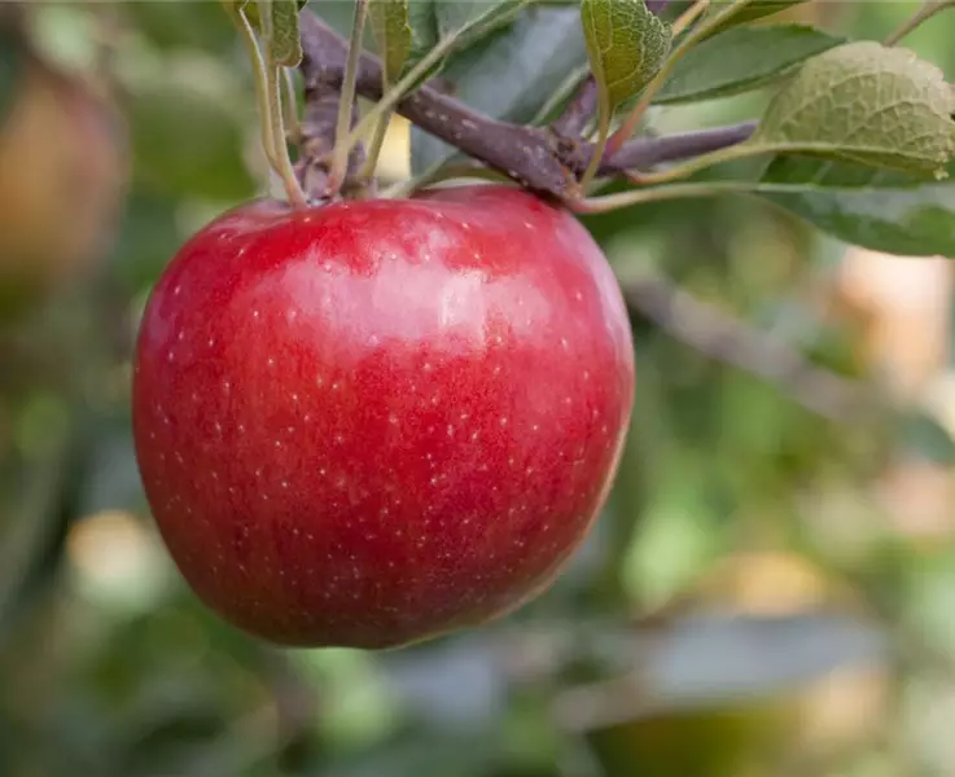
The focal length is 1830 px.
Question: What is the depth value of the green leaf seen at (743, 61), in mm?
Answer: 308

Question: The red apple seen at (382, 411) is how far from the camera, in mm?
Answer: 266

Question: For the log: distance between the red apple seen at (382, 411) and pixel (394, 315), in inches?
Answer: 0.6

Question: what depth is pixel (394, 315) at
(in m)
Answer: 0.266

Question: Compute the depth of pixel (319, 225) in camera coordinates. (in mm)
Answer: 272

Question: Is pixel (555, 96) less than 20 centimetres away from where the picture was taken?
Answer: Nope.

